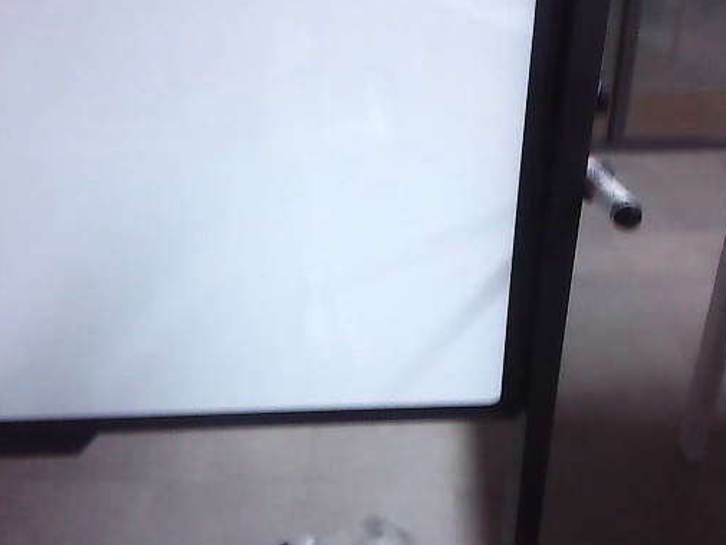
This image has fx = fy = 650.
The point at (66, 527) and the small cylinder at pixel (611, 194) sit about 137 centimetres from each other.
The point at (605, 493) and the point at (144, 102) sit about 126 centimetres from each other.
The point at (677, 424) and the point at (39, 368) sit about 141 centimetres from each other.
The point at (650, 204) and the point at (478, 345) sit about 219 centimetres from each other.
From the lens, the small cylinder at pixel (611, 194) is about 42 centimetres away.
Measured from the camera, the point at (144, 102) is 40 centimetres away.
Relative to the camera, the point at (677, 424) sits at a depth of 148 centimetres.
